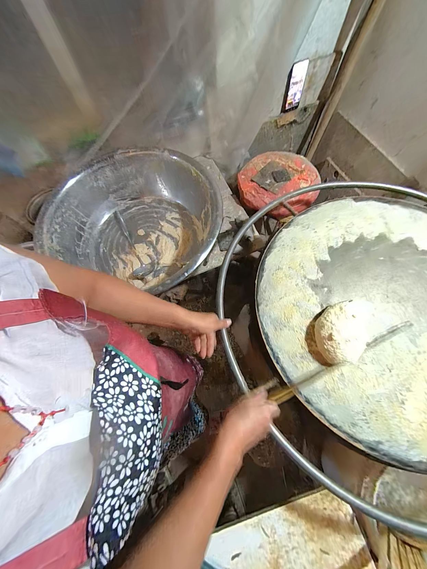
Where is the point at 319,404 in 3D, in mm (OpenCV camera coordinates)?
(218, 245, 424)

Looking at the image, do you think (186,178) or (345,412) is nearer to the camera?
(345,412)

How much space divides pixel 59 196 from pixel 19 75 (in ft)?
1.133

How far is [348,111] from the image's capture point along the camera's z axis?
90.5cm

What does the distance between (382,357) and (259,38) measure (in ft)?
3.323

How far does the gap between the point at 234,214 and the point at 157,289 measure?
0.489 m

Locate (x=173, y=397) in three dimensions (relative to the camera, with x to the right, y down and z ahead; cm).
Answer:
(-8.1, 23.1, 42.2)

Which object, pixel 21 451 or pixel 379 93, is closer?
pixel 21 451

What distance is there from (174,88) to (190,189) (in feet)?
1.082

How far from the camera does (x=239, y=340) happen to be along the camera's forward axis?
127.2cm

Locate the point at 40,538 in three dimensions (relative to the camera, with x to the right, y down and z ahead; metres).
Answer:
(-0.112, 0.165, 0.135)

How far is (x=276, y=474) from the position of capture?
978 mm

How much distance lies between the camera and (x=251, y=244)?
779 mm

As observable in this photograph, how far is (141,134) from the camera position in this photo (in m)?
0.868

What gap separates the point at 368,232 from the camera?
1.850 feet

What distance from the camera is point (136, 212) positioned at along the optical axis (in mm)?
895

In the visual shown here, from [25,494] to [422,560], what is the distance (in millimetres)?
872

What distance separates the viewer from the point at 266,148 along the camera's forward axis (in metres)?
1.015

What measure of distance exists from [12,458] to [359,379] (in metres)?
0.536

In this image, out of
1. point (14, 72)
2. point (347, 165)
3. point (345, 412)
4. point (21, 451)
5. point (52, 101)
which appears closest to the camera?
point (21, 451)

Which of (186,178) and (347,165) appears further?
(347,165)

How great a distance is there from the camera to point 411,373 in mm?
432

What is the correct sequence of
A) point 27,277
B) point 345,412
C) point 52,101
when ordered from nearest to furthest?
point 27,277 < point 345,412 < point 52,101
